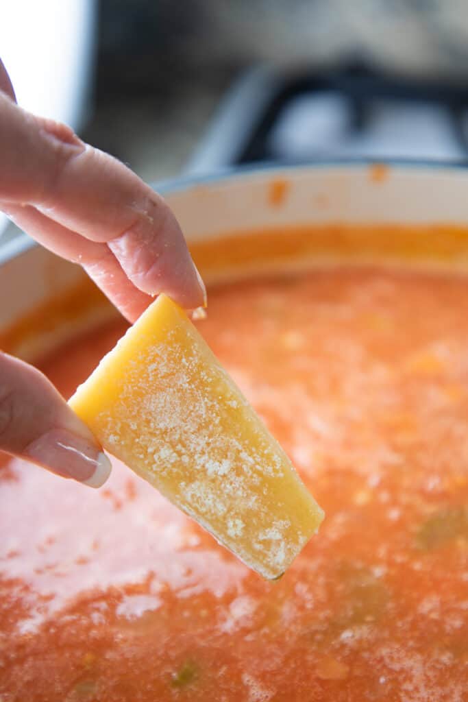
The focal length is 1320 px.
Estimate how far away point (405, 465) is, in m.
0.336
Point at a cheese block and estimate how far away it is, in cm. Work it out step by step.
Location: (198, 440)
Edges: (118, 343), (294, 556)
Span in pixels = √((294 - 118)² + (556 - 343)²) = 276 px
Actual span ≈ 5.5 cm
Depth = focal length × actual span / span in pixels = 1320 × 5.5 / 276 = 26.3 cm
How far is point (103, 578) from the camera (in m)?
0.304
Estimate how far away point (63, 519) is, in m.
0.321
